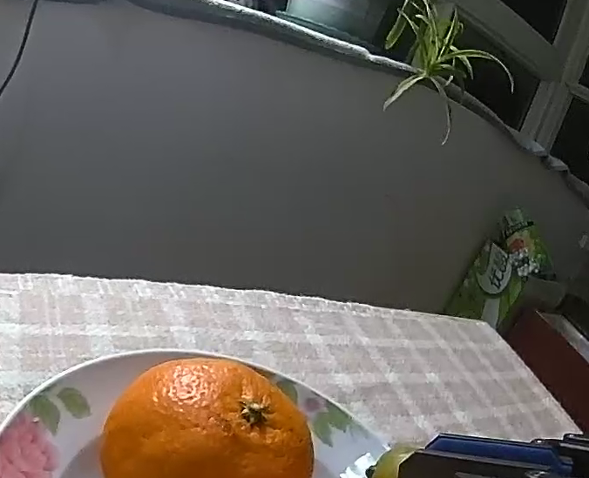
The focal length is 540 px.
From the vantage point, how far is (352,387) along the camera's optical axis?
1.048 feet

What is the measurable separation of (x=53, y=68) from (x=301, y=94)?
28.8 centimetres

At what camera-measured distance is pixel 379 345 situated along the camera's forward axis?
38.7 centimetres

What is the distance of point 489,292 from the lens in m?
0.943

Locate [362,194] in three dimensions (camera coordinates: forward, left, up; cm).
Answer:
(76.6, -9.9, 6.5)

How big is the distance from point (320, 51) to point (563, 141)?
186.4 centimetres

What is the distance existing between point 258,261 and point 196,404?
0.577 m

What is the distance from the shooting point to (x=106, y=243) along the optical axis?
24.01 inches

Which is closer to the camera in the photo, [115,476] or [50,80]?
[115,476]

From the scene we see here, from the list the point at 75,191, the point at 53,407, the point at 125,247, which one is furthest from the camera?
the point at 125,247

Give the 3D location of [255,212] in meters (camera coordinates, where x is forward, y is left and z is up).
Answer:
(0.691, 0.049, 0.034)

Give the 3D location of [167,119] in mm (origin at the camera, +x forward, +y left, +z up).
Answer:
(576, 132, 135)

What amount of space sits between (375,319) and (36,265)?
1.313ft

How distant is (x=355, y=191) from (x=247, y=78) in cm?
23.5

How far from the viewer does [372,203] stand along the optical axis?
78.3 cm

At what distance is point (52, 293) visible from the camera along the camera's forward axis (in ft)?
0.923

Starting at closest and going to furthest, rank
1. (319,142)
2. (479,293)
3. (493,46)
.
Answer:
(319,142) → (479,293) → (493,46)

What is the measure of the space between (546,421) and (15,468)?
1.362 feet

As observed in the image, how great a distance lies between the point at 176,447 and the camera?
14.5 cm

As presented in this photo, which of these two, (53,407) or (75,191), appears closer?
(53,407)

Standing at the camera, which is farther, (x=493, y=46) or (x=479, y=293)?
(x=493, y=46)

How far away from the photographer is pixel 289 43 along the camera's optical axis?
0.606 metres

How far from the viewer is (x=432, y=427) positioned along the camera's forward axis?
321 mm
